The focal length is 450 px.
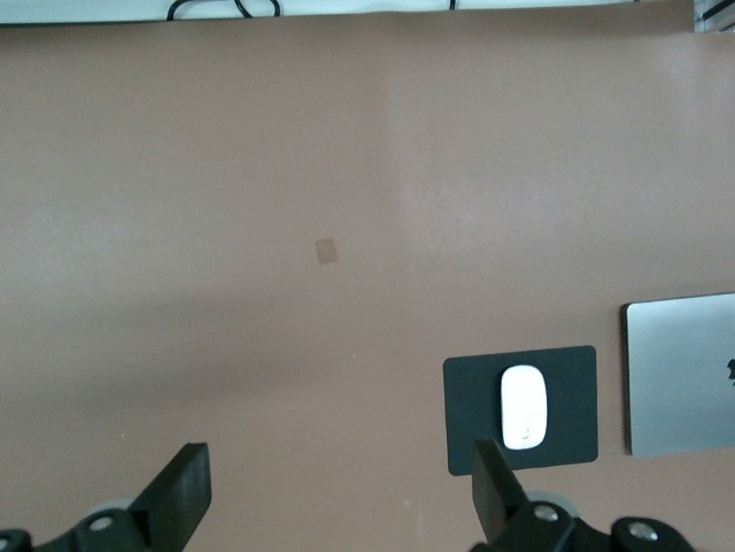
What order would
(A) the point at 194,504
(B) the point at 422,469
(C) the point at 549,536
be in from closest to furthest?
(C) the point at 549,536
(A) the point at 194,504
(B) the point at 422,469

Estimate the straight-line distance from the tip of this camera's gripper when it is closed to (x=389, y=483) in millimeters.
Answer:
473

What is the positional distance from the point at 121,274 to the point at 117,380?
0.134m

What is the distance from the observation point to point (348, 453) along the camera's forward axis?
58.1 centimetres

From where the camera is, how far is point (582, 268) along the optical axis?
57.5 cm

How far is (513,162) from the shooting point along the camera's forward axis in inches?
21.91

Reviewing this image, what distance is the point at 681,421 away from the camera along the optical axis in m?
0.599

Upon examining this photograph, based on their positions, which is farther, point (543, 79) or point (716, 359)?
point (716, 359)

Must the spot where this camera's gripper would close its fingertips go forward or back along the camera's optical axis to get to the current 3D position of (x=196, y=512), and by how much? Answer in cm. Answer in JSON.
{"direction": "back", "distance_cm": 2.5}

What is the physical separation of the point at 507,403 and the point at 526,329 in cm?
10.0

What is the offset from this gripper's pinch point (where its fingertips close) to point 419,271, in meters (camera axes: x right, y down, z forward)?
(0.072, -0.074, 0.399)

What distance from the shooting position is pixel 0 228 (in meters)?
0.529

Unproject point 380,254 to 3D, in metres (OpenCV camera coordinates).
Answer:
(0.012, -0.033, 0.559)

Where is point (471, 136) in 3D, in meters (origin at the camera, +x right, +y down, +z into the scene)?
(0.124, -0.179, 0.550)

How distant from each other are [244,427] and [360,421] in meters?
0.149

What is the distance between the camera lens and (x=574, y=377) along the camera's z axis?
1.933ft

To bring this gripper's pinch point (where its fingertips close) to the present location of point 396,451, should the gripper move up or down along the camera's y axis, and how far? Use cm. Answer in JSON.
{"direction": "down", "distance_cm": 16.2}

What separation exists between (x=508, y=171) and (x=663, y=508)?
0.514 m

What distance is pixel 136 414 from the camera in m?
0.560

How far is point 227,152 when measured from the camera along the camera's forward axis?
53.5 cm

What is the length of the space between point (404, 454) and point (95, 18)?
647 millimetres

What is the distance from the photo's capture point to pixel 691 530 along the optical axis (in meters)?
0.620

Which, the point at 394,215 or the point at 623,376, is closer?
the point at 394,215

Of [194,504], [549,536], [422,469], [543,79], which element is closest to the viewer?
[549,536]

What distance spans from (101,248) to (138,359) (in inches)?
5.62

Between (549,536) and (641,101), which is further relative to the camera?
(641,101)

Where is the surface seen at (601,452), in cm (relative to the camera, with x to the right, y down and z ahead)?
(31.4, 23.4, 60.2)
